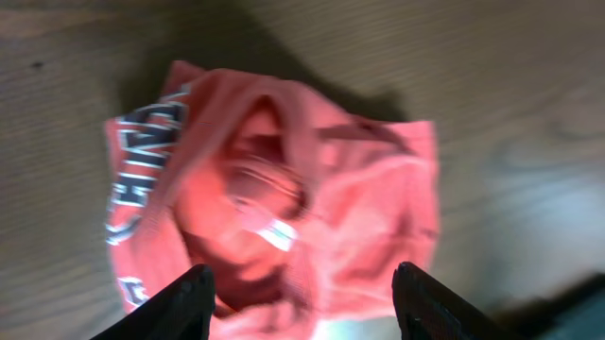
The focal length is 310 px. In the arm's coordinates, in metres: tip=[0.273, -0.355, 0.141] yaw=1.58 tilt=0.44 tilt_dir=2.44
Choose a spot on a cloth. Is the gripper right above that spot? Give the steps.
Cloth: at (274, 188)
Spot straight below the gripper: (260, 213)
Error right in the picture ≈ 0.008 m
Error up in the picture ≈ 0.014 m
Picture right, in the arm's axes = (cos(yaw), sin(yaw)) = (cos(1.58), sin(1.58)) = (-0.009, 1.000)
Picture up, in the arm's axes = (-sin(yaw), cos(yaw)) = (-1.000, -0.009)
Move = error right × picture right + error up × picture up = 0.008 × (-0.009, 1.000) + 0.014 × (-1.000, -0.009) = (-0.014, 0.008) m
Target = tip + move = (0.273, -0.355) + (-0.014, 0.008) = (0.259, -0.347) m
Length of the move = √((-0.014)² + 0.008²) = 0.016 m
Lined up (within 0.02 m)? 0.016 < 0.02, so yes
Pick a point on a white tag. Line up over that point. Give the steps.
White tag: at (280, 234)
Spot straight below the gripper: (260, 213)
Error right in the picture ≈ 0.013 m
Error up in the picture ≈ -0.015 m
Picture right, in the arm's axes = (cos(yaw), sin(yaw)) = (cos(1.58), sin(1.58)) = (-0.009, 1.000)
Picture up, in the arm's axes = (-sin(yaw), cos(yaw)) = (-1.000, -0.009)
Move = error right × picture right + error up × picture up = 0.013 × (-0.009, 1.000) + (-0.015) × (-1.000, -0.009) = (0.015, 0.013) m
Target = tip + move = (0.273, -0.355) + (0.015, 0.013) = (0.288, -0.342) m
Length of the move = √(0.015² + 0.013²) = 0.01985 m
Already lined up (within 0.02 m)? 0.01985 < 0.02, so yes
